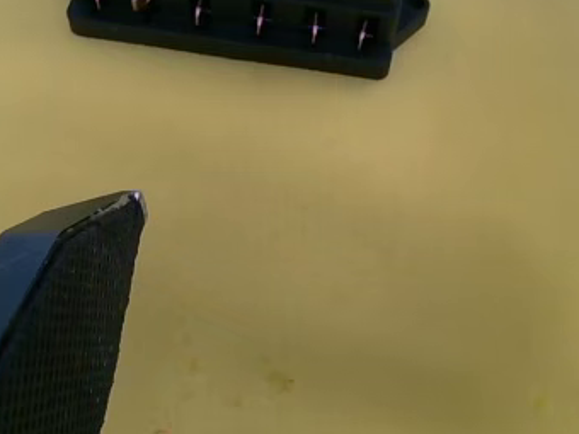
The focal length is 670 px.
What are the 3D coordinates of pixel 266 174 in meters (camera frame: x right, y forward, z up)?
(-0.006, 0.175, 0.011)

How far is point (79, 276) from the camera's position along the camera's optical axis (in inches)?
3.10

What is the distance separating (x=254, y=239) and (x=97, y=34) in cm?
7.7

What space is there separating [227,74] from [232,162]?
0.097ft

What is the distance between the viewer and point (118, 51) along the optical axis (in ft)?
0.62

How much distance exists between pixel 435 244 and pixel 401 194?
0.02 meters

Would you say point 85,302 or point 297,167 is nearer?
point 85,302

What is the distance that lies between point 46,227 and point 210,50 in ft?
0.39

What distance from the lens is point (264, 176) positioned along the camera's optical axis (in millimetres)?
175

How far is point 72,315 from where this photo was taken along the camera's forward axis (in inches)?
3.03

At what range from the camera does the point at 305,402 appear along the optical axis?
146 millimetres

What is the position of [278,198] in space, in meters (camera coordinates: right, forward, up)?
(-0.003, 0.171, 0.005)

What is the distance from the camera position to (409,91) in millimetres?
191

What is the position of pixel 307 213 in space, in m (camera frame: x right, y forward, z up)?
(0.004, 0.169, 0.001)

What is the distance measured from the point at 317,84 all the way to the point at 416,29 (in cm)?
3.6

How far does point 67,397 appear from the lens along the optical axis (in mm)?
76

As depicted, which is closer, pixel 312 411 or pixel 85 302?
pixel 85 302

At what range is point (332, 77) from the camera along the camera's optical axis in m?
0.19

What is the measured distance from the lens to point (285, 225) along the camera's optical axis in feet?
0.55

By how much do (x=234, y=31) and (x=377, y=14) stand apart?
40 millimetres

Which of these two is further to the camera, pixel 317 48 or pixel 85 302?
pixel 317 48
